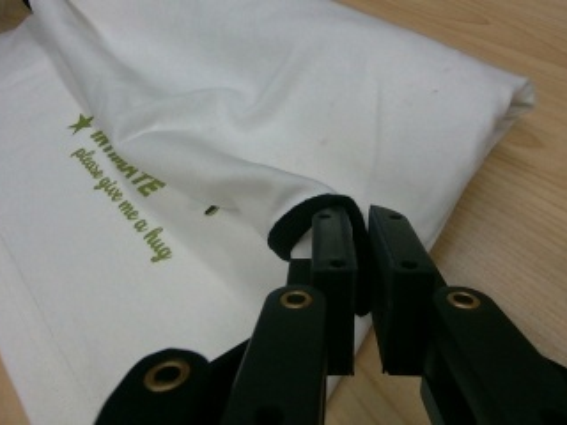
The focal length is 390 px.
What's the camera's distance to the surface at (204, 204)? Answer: Around 6.9 in.
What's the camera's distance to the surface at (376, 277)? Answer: Around 3.4 in.
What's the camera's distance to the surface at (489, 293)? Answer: Around 5.2 in.
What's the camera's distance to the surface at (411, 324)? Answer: Around 3.0 in.
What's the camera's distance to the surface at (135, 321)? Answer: Around 6.1 in.
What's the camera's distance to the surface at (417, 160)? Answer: Around 5.6 in.
